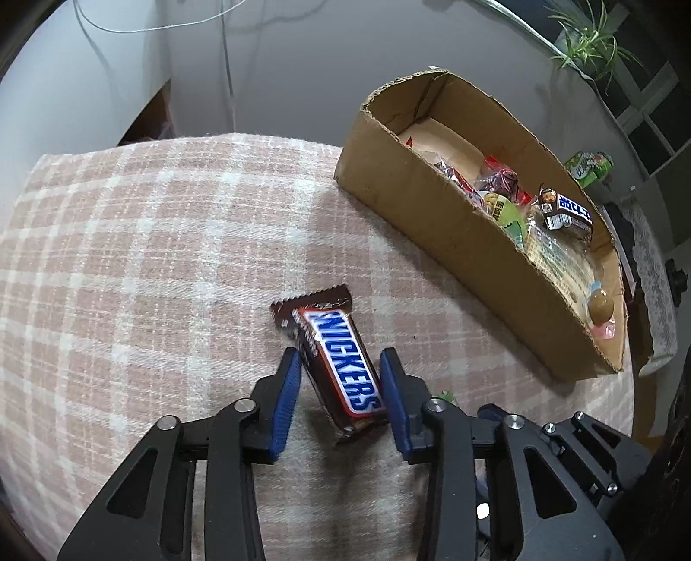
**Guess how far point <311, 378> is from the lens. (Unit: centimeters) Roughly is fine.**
12

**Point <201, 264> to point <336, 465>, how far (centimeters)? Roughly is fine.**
13

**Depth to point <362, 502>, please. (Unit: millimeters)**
107

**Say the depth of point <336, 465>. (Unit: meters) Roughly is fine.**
0.11

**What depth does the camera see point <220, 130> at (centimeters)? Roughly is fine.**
53

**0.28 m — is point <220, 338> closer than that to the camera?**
yes

